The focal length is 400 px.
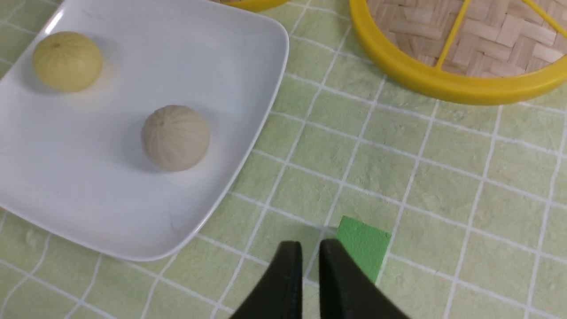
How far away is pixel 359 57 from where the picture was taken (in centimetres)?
36.4

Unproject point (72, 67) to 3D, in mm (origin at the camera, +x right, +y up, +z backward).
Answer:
(-182, 83, -336)

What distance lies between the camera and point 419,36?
1.117 feet

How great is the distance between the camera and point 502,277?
278 mm

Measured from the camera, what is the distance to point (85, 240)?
0.999 ft

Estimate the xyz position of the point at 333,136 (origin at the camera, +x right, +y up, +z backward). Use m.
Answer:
(0.035, 0.026, -0.332)

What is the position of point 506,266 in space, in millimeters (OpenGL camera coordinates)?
(149, -69, -280)

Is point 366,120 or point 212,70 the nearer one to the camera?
point 366,120

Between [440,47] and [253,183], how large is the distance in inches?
7.52

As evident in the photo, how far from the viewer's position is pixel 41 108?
0.364 meters

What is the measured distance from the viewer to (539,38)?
328 mm

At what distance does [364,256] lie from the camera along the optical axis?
25.7cm

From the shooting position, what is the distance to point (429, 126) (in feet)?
1.078

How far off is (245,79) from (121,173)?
0.131 meters

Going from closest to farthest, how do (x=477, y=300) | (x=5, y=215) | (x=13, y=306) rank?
(x=477, y=300), (x=13, y=306), (x=5, y=215)

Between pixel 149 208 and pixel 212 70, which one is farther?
pixel 212 70

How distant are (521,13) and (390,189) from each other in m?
0.183

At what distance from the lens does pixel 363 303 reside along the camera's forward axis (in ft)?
0.265

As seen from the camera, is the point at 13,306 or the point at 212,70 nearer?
the point at 13,306

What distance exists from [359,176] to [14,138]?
0.986ft

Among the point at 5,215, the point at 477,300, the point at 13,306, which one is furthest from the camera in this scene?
the point at 5,215

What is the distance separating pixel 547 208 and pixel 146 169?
309mm

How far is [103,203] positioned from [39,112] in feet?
0.381
